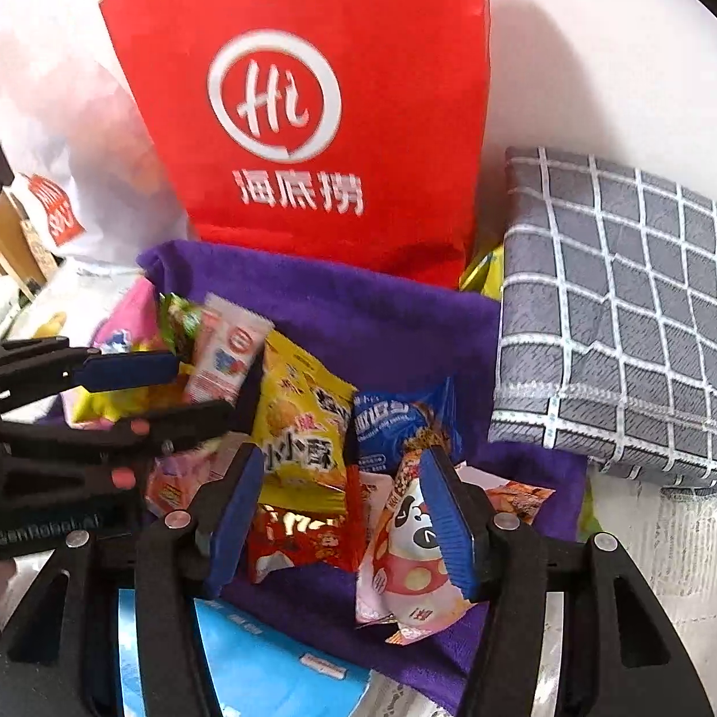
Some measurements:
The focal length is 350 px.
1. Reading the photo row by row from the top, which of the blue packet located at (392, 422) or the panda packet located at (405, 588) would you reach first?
the blue packet
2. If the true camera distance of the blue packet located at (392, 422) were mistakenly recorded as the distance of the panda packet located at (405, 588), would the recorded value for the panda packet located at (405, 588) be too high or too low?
too high
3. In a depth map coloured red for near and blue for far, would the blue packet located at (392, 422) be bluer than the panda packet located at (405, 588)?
yes
